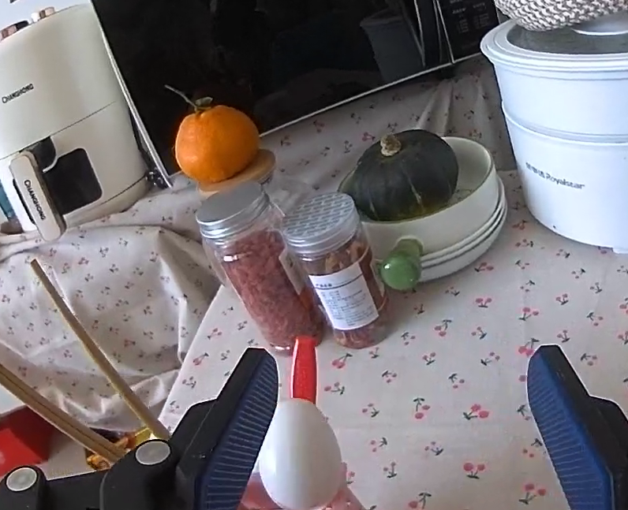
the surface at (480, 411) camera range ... 30.7 centimeters
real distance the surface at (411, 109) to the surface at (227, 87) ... 23.8 centimeters
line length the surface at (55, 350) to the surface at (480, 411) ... 58.6 centimeters
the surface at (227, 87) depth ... 51.9 centimeters
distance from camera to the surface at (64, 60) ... 52.9 centimeters
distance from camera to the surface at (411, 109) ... 60.0 centimeters
